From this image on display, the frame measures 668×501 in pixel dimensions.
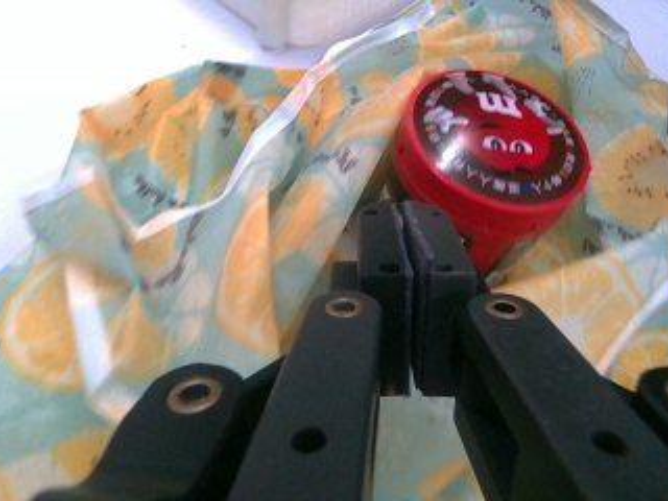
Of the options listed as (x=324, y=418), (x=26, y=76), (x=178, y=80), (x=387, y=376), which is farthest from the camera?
(x=26, y=76)

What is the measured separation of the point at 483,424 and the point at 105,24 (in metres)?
0.288

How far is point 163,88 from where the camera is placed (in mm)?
182

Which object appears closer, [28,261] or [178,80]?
[28,261]

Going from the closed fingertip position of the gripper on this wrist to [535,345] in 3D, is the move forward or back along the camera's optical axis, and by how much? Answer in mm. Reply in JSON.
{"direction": "back", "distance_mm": 43}

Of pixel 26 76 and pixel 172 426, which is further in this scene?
pixel 26 76

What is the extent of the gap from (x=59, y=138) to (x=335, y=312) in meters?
0.197

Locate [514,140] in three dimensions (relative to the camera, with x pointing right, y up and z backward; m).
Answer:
(0.058, 0.035, -0.141)

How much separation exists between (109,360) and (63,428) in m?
0.036

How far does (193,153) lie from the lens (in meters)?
0.170

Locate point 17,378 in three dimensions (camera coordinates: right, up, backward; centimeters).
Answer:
(-9.3, -3.8, -13.9)

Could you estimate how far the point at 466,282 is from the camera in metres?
0.080

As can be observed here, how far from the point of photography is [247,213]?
13.8 cm

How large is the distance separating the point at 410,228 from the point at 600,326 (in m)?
0.061

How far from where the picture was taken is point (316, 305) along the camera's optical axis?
0.253ft

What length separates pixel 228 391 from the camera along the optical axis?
0.205ft

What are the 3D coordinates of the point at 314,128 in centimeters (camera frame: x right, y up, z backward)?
(-0.8, 4.9, -18.2)

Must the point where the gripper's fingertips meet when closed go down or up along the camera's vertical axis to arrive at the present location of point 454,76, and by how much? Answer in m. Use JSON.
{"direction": "up", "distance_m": 0.057}

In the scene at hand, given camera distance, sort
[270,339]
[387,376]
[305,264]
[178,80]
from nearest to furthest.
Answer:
[387,376], [270,339], [305,264], [178,80]

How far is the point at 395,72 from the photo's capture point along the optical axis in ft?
0.703

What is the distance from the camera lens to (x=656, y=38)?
1.137ft

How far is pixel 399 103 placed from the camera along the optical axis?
154mm

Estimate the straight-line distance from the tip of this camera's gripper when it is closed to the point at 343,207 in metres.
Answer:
0.040

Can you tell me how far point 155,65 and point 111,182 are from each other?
117 millimetres

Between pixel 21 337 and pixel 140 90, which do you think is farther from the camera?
pixel 140 90

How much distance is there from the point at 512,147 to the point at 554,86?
0.313ft

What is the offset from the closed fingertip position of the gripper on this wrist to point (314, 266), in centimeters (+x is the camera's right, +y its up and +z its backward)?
(-1.9, -0.9, -3.4)
